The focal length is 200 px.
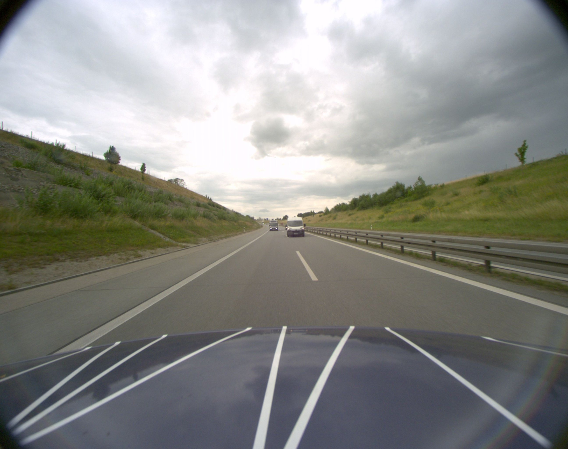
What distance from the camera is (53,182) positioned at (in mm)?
17711

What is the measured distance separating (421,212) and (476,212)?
1273cm

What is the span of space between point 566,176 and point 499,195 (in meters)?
5.52

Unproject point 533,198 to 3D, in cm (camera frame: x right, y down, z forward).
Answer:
(2747, -310, 2205)

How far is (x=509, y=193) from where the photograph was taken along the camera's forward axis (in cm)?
2529

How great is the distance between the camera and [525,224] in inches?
722

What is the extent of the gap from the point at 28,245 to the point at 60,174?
15.4 meters

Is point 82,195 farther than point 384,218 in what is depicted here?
No

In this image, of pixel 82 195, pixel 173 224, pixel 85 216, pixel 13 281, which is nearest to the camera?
pixel 13 281

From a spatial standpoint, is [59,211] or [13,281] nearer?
[13,281]

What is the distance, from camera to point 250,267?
798cm

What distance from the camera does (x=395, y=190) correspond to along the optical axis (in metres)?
62.2

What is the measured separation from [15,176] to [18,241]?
13.9m

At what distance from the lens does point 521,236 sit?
17288 millimetres

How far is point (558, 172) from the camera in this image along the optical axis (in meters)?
26.2

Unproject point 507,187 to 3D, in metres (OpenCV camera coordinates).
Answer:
(28.41, -4.94, 25.52)

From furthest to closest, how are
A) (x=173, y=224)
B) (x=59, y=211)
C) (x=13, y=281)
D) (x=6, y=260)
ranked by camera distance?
(x=173, y=224)
(x=59, y=211)
(x=6, y=260)
(x=13, y=281)

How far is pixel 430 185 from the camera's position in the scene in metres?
54.3

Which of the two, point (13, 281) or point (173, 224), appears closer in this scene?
point (13, 281)

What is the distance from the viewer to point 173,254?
1245 centimetres

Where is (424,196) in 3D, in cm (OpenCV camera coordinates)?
(3483, -747, 4971)

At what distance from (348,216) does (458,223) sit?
52907 millimetres

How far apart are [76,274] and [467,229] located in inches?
1270
